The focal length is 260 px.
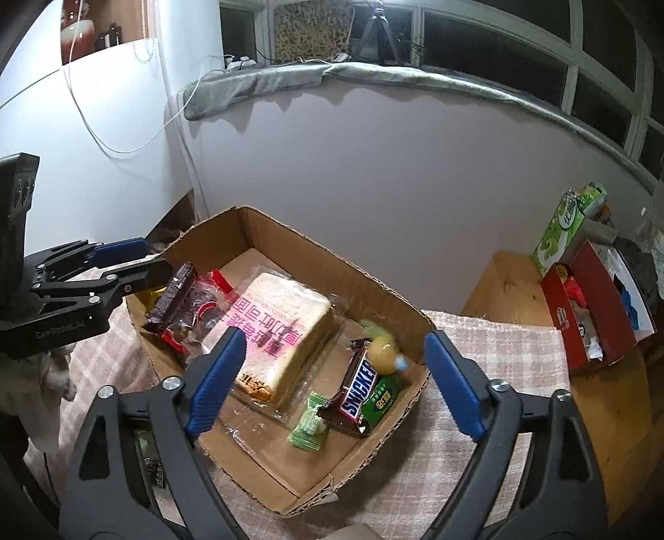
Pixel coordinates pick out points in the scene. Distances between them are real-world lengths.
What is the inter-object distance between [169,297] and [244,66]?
882 millimetres

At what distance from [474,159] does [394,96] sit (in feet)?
0.769

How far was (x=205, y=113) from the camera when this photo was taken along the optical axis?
1.742 feet

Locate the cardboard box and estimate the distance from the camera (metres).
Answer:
[307, 245], 0.238 metres

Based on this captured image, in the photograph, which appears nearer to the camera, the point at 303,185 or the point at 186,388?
the point at 186,388

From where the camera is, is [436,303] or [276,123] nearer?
[276,123]

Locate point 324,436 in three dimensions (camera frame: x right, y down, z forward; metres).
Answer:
(-0.007, 0.134, 0.164)

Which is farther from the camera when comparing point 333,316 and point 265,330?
point 333,316

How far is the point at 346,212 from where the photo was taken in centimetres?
68.4

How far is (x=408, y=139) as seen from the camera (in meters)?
0.509

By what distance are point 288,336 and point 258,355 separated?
28 millimetres

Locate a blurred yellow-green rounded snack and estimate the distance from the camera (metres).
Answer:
(383, 351), 0.181 metres

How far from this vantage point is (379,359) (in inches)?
7.07

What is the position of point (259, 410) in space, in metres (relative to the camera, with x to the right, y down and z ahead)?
(-0.060, 0.119, 0.176)

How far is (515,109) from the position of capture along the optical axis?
381mm

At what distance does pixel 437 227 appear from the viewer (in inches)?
25.73

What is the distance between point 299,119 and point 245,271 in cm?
41.7

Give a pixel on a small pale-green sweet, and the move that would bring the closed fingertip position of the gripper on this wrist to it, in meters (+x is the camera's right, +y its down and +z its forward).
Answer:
(309, 425), offset (-0.019, 0.087, 0.036)

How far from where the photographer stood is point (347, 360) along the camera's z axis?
21.1cm

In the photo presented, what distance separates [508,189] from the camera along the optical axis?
0.519 m
